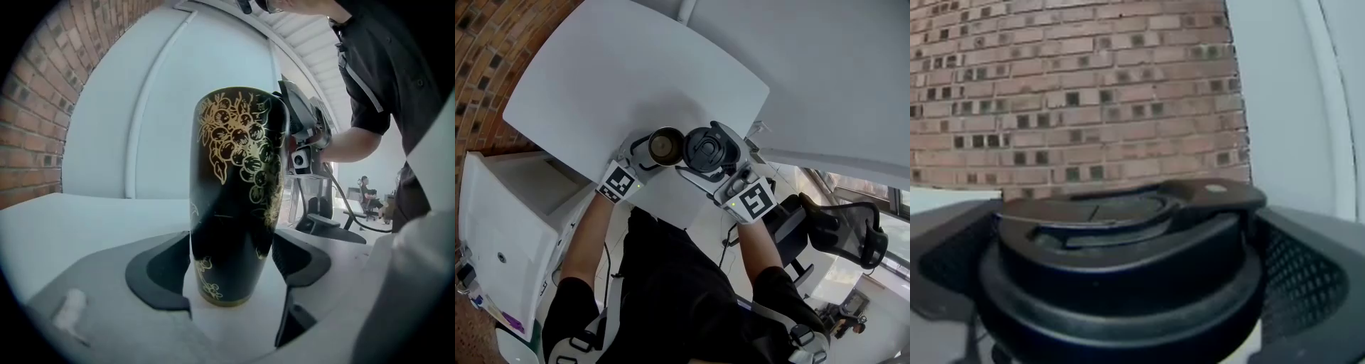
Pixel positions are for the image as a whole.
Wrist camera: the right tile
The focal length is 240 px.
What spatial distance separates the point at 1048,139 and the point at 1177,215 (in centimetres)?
72.5

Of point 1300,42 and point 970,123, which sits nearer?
point 1300,42

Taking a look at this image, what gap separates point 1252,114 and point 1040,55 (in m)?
0.715

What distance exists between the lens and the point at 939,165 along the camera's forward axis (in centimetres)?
74.3

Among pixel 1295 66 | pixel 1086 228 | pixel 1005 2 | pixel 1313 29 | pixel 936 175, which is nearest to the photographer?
pixel 1086 228

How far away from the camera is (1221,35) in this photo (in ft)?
2.264

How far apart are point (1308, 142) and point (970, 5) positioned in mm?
1159

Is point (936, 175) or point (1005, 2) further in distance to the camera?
point (936, 175)

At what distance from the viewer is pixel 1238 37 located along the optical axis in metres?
0.652

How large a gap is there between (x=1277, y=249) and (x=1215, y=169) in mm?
733

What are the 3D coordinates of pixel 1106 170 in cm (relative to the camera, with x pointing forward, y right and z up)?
(76.6, -9.6, 3.3)

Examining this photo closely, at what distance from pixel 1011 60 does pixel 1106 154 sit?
1.483 ft

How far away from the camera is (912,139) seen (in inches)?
28.30

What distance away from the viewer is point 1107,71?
699 mm

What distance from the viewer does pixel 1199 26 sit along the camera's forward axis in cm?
68.0

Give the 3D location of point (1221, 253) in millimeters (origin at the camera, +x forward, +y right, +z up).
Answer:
(82, 27, -25)

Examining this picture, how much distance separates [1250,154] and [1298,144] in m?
0.255

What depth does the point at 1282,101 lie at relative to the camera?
541 millimetres

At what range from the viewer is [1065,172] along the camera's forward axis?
76.2cm

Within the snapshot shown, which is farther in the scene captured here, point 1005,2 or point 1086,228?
point 1005,2

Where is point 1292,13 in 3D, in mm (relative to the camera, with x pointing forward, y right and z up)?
(394, 354, 335)

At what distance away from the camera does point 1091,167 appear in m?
0.762

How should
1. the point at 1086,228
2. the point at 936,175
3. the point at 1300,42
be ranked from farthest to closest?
1. the point at 936,175
2. the point at 1300,42
3. the point at 1086,228
